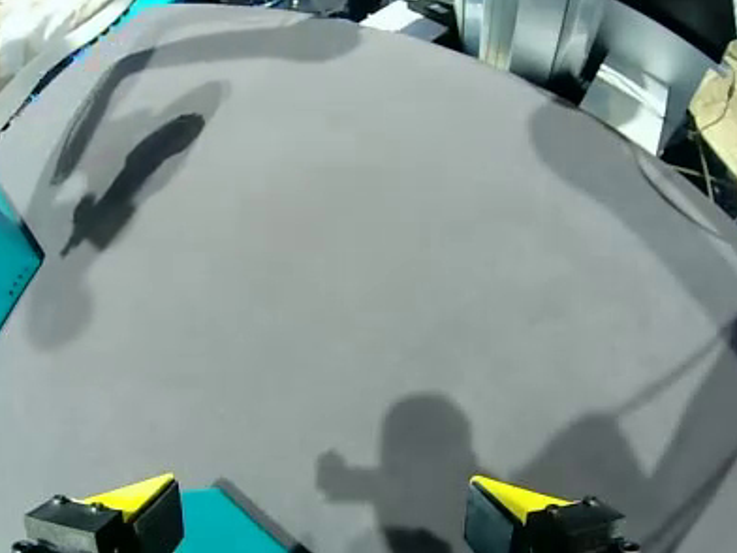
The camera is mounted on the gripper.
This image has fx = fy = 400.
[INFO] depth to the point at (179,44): 24.8 inches
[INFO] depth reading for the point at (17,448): 12.0 inches
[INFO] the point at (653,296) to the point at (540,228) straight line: 5.6 inches
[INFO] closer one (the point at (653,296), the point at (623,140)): the point at (653,296)
